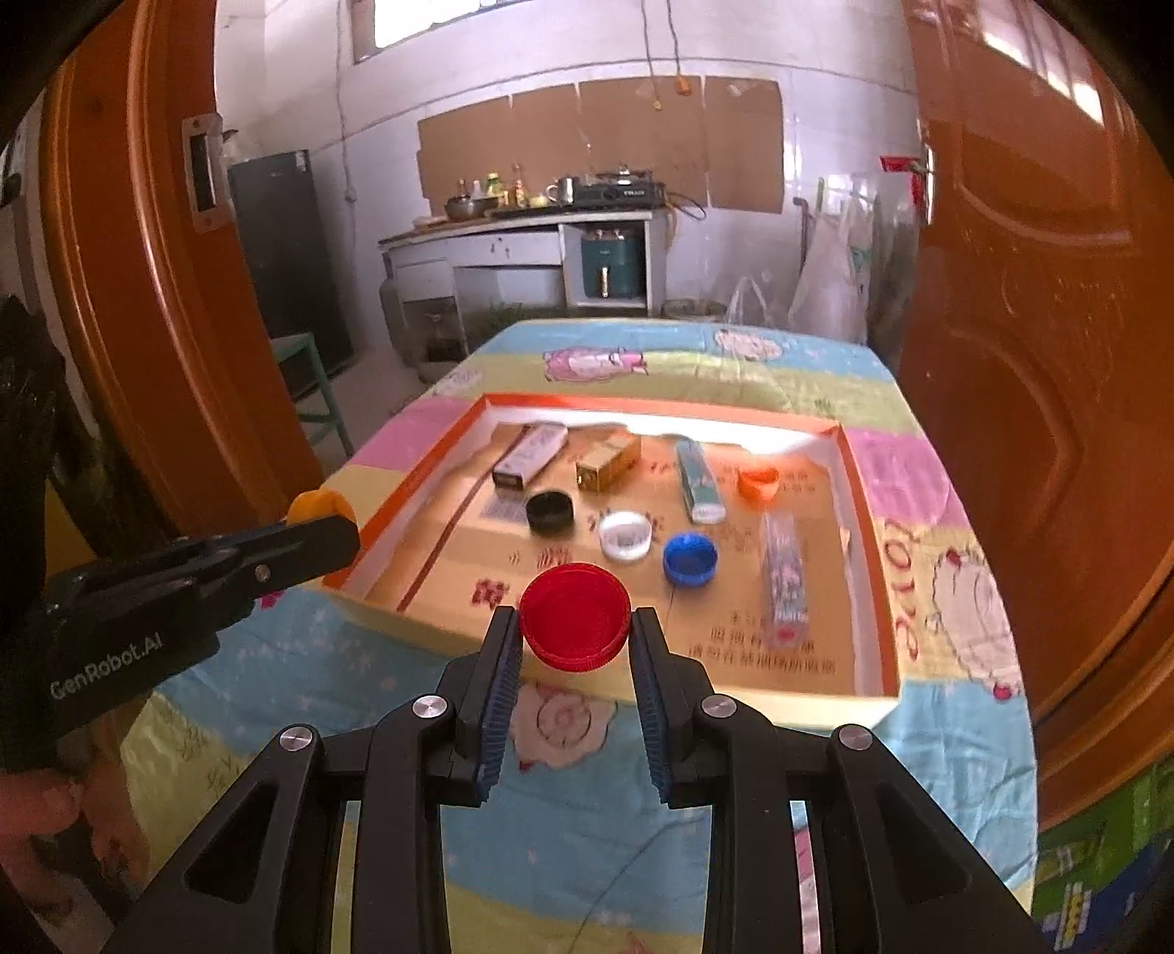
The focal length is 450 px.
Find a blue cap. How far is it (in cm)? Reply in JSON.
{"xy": [690, 555], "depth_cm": 24.8}
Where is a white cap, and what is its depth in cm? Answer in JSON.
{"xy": [625, 531], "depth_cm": 26.1}
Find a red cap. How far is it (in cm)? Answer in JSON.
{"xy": [572, 610], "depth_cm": 12.4}
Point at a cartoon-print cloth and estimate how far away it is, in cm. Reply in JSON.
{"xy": [572, 859], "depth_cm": 14.0}
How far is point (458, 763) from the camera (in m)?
0.069
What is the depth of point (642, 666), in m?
0.097
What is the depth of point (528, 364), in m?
0.517
